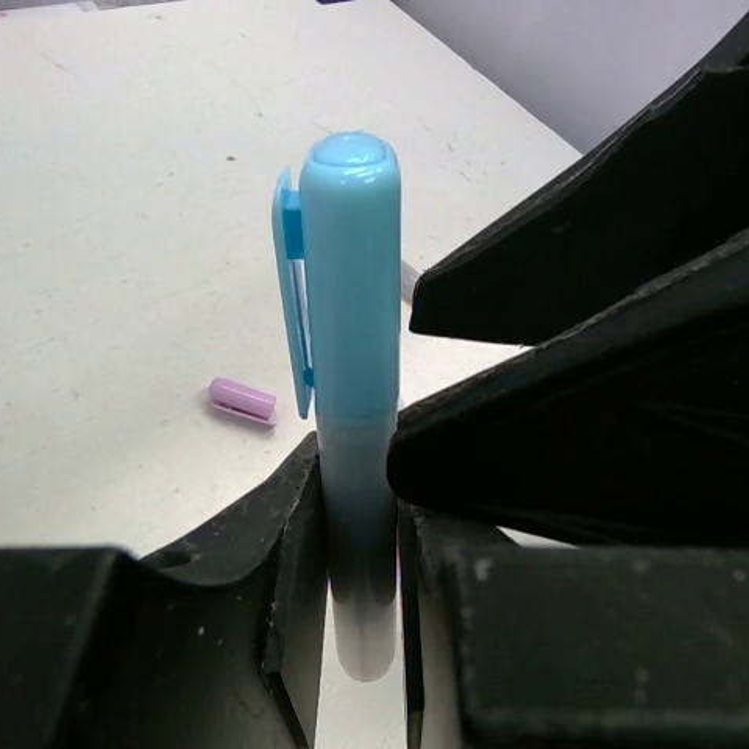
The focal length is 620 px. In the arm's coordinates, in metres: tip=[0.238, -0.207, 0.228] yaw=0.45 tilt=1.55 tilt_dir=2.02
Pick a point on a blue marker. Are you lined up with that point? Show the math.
Blue marker: pixel (336, 230)
Spot straight below the gripper: (244, 659)
Error right in the picture ≈ -0.026 m (as if seen from straight overhead; perspective puts the point's pixel right of the landing spot)
Error up in the picture ≈ -0.013 m (as if seen from straight overhead; perspective puts the point's pixel above the landing spot)
Picture right, in the arm's axes = (cos(yaw), sin(yaw)) = (cos(0.45), sin(0.45)) = (0.900, 0.435)
Picture up, in the arm's axes = (-sin(yaw), cos(yaw)) = (-0.435, 0.900)
Move = error right × picture right + error up × picture up = -0.026 × (0.900, 0.435) + (-0.013) × (-0.435, 0.900) = (-0.018, -0.023) m
New position = tip + move = (0.238, -0.207) + (-0.018, -0.023) = (0.220, -0.230) m
Distance to move = √((-0.018)² + (-0.023)²) = 0.029 m
Lined up (within 0.02 m)? 0.029 ≥ 0.02, so no
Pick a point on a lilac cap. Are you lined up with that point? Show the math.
Lilac cap: pixel (236, 398)
Spot straight below the gripper: (244, 659)
Error right in the picture ≈ -0.030 m
Error up in the picture ≈ 0.139 m
Picture right, in the arm's axes = (cos(yaw), sin(yaw)) = (cos(0.45), sin(0.45)) = (0.900, 0.435)
Picture up, in the arm's axes = (-sin(yaw), cos(yaw)) = (-0.435, 0.900)
Move = error right × picture right + error up × picture up = -0.030 × (0.900, 0.435) + 0.139 × (-0.435, 0.900) = (-0.087, 0.112) m
New position = tip + move = (0.238, -0.207) + (-0.087, 0.112) = (0.151, -0.095) m
Distance to move = √((-0.087)² + 0.112²) = 0.142 m
Lined up (within 0.02 m)? 0.142 ≥ 0.02, so no
